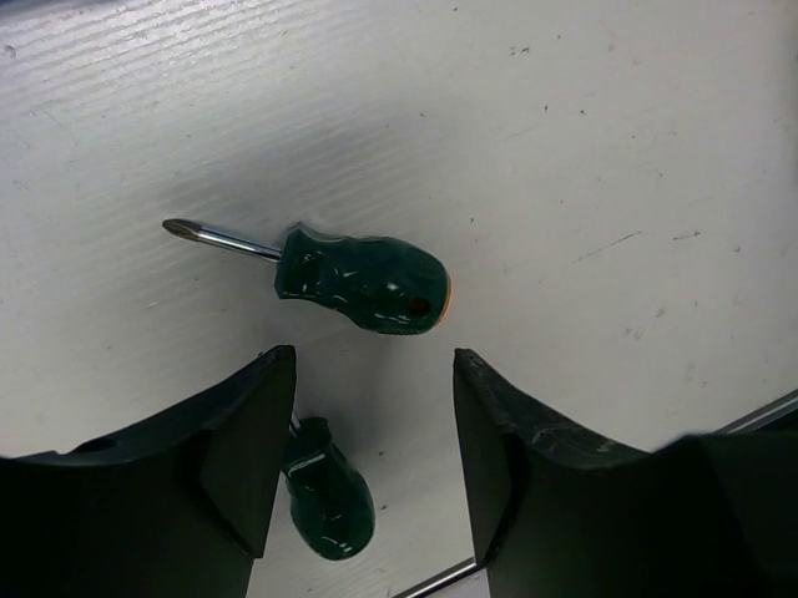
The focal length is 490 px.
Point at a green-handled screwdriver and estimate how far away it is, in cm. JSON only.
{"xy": [380, 280], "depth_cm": 16.2}
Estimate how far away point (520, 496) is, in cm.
7.0
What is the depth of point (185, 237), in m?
0.161
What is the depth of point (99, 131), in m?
0.147
